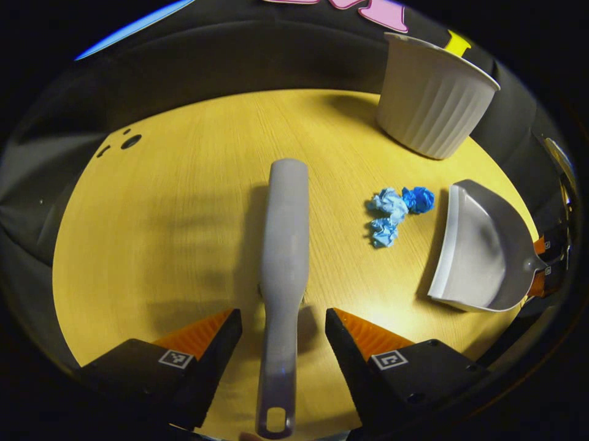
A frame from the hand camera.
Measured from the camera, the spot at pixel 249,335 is 5.2 inches away.
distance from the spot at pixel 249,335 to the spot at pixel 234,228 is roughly 4.3 inches
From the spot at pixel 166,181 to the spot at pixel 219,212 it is 3.7 inches.
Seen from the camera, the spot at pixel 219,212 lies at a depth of 7.1 inches.
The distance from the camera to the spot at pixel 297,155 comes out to 8.8 inches.
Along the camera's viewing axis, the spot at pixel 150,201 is 7.2 inches out.
